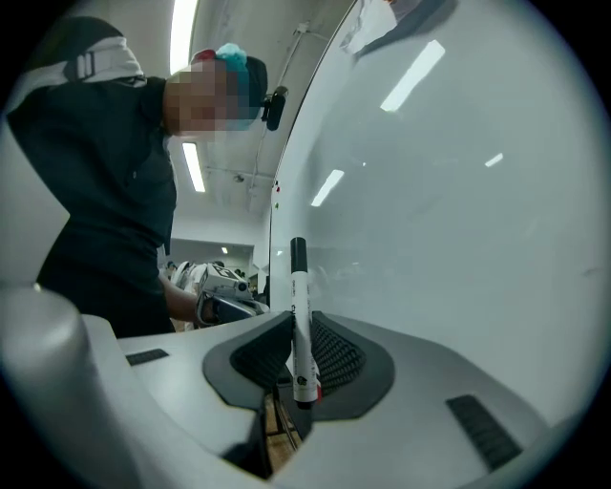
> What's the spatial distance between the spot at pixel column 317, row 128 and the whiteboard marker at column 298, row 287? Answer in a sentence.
The spot at pixel column 317, row 128 and the whiteboard marker at column 298, row 287 are 333 mm apart.
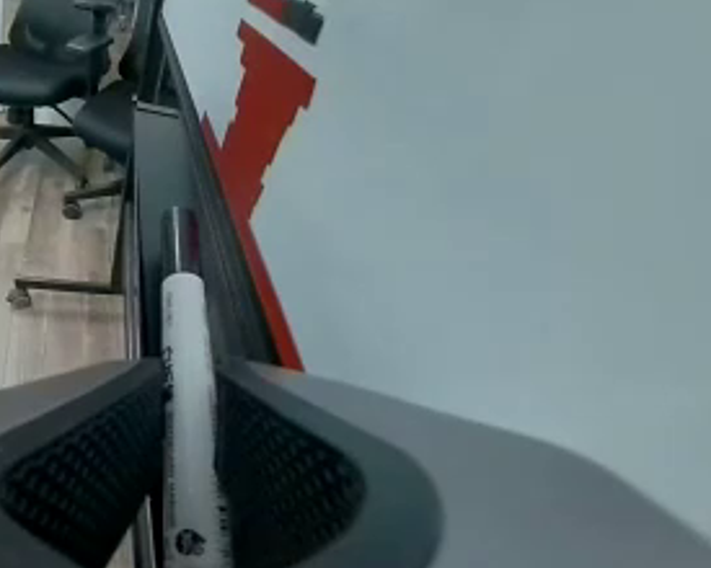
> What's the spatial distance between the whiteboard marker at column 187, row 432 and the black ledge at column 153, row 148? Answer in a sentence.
The whiteboard marker at column 187, row 432 and the black ledge at column 153, row 148 are 195 mm apart.
